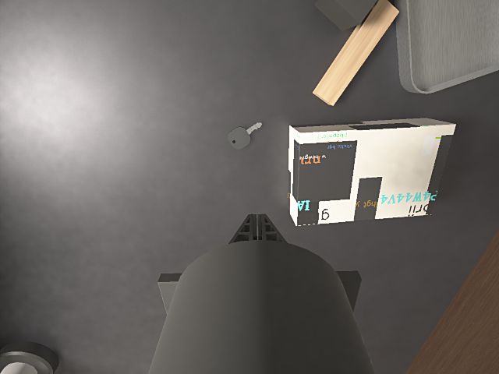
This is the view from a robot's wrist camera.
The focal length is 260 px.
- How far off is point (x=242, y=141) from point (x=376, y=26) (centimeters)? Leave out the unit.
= 18.6
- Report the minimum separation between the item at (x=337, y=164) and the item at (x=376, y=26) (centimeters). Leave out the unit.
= 2.2
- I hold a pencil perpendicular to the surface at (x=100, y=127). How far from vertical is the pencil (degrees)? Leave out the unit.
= 0
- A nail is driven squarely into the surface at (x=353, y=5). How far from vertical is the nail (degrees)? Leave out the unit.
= 0
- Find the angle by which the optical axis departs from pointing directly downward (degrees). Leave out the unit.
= 24
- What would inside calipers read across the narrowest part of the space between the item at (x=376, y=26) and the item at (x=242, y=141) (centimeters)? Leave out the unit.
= 6.9
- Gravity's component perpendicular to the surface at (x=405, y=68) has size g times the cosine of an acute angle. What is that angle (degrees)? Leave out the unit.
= 90
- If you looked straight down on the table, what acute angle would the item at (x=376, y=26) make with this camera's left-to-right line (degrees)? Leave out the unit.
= 58
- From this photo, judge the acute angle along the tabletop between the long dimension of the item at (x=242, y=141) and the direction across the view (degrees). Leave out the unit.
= 32
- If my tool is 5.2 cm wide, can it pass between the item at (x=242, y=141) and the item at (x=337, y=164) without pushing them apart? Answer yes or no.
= No.
